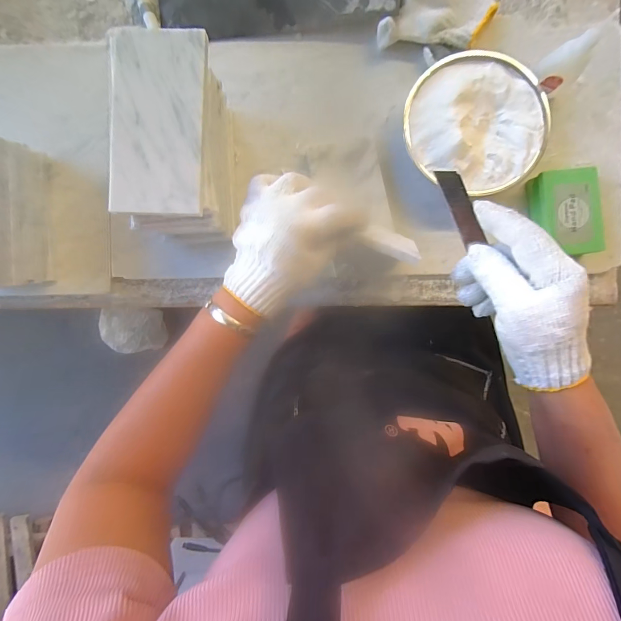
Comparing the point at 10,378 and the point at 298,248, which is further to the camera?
the point at 10,378

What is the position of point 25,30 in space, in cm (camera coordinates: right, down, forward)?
(-34.5, -34.0, 40.5)

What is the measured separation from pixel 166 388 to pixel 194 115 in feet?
0.77

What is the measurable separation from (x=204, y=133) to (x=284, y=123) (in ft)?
0.47

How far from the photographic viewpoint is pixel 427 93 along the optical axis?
351 millimetres

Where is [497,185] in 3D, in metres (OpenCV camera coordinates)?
(0.198, -0.132, 0.354)

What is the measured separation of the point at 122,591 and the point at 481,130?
18.98 inches

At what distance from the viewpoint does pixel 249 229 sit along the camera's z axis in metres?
0.29

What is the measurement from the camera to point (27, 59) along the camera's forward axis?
39.9 centimetres

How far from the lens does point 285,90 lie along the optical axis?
398 mm

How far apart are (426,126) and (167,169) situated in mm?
263

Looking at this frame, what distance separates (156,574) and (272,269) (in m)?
0.23

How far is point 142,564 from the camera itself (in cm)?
21.3

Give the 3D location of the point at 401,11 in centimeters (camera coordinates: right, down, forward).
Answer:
(10.0, -32.9, 36.8)

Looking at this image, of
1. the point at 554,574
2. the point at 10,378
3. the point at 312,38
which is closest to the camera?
the point at 554,574

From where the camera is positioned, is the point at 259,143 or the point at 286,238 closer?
the point at 286,238

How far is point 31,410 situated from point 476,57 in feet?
5.41

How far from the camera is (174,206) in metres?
0.28

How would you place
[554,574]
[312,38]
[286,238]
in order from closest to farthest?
[554,574], [286,238], [312,38]

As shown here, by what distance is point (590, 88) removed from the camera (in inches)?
15.21

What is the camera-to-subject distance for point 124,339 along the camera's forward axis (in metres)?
1.12

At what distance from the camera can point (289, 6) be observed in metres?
0.38

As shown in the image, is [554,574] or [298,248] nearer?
[554,574]
